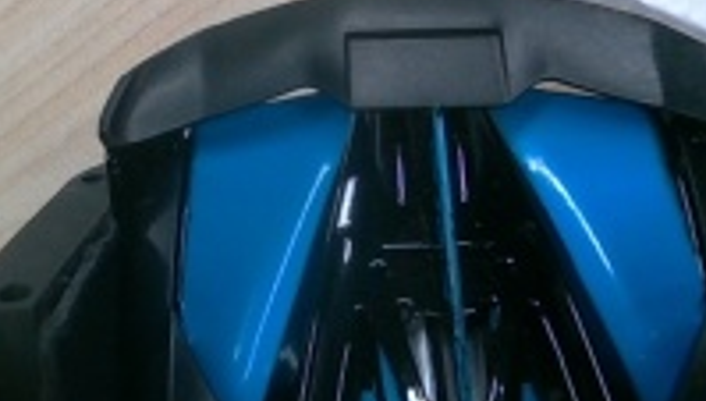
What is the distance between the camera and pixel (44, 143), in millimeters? Approx. 114 mm.
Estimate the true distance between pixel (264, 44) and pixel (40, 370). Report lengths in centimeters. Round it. Approx. 4 cm.
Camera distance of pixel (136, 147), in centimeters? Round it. Approx. 8 cm.
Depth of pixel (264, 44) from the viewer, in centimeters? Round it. Approx. 7 cm.
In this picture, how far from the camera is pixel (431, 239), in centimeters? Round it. Approx. 7 cm.
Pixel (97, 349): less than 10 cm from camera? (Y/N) Y.
